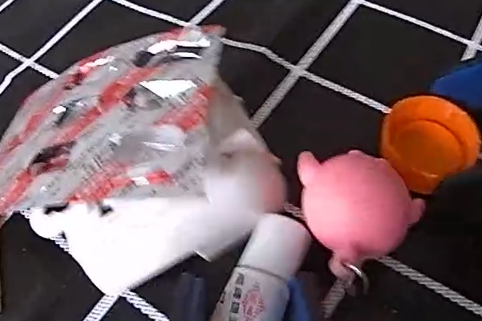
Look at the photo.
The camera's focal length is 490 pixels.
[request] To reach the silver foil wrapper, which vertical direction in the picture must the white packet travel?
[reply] Up.
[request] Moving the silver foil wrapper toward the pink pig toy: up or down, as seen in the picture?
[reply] Down.
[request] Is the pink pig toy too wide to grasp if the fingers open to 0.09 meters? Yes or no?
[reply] No.
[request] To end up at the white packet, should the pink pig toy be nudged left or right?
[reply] Left.
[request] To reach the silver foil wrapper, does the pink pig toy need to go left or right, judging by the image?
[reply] Left.
